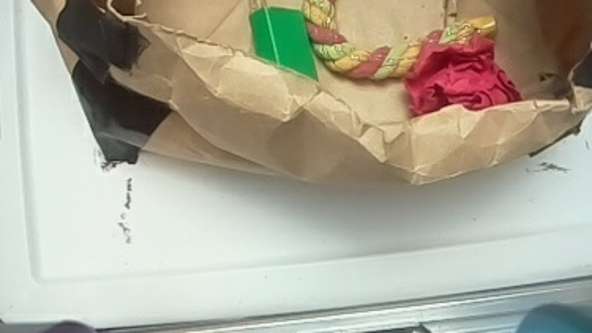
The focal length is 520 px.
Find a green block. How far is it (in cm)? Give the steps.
Pixel: (281, 37)
Edges: (254, 49), (308, 40)
Size in the image = sqrt((308 - 254)^2 + (49 - 40)^2) = 55 px
True size: about 3.0 cm
Depth = focal length * true size / size in the image = 520 * 3.0 / 55 = 28.4 cm
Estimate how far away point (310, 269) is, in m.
0.28
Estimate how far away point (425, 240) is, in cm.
28.5
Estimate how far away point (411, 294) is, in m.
0.28
